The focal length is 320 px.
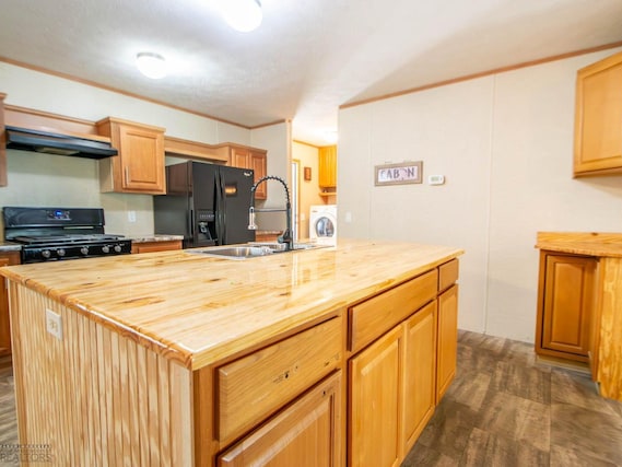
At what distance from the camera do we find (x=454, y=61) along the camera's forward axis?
2725 millimetres

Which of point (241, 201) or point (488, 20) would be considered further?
point (241, 201)

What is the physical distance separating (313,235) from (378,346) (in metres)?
4.77

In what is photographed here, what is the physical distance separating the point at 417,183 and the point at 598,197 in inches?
56.8

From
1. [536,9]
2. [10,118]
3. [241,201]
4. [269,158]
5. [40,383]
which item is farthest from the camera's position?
[269,158]

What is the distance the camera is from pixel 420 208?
332 cm

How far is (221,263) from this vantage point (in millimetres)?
1329

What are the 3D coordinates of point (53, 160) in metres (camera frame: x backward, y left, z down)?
(-2.97, 2.38, -0.67)

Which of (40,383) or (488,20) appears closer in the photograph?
(40,383)

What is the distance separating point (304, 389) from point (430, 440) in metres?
1.22

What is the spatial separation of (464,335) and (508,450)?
1.54 metres

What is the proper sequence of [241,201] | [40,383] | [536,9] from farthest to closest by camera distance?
[241,201] > [536,9] > [40,383]

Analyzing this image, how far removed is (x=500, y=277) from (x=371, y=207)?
1.47 metres

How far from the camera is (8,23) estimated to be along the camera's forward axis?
2.22 m

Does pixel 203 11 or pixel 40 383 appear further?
pixel 203 11

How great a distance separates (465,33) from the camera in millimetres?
2310

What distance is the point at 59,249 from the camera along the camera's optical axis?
2.50m

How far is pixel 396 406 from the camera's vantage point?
1214 millimetres

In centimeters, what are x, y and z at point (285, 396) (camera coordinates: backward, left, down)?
(-70, 5, 35)

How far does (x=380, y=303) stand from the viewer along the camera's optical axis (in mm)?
1053

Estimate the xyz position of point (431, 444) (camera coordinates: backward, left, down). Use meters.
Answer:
(-1.55, -0.59, 1.03)

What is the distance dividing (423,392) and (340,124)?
315 cm

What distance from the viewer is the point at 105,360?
0.76 m
